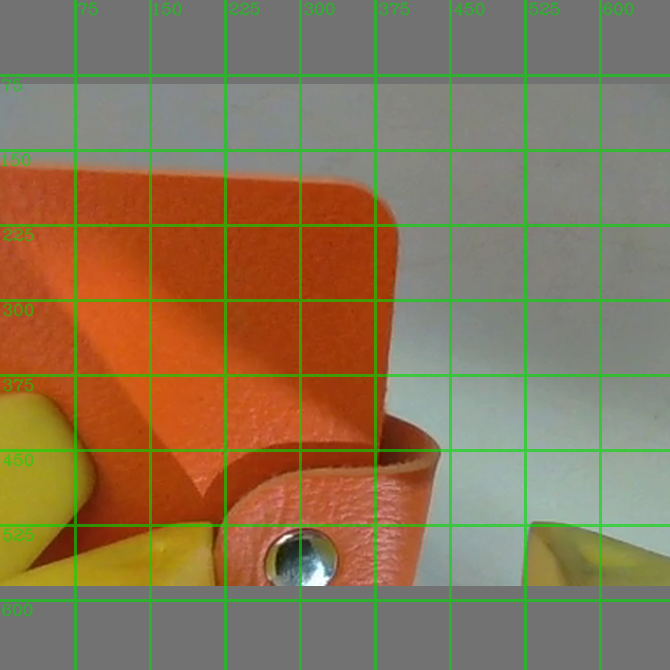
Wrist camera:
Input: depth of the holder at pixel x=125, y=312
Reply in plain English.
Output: The camera is separated from the holder at pixel x=125, y=312 by 82 millimetres.
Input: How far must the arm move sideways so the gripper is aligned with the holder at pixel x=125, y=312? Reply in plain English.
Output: The horizontal offset in the image from the tool tip to the holder at pixel x=125, y=312 is 30 millimetres to the left.
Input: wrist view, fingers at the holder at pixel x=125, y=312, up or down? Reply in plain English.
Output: In the wrist camera image, pointing straight at the holder at pixel x=125, y=312 requires the gripper to move up.
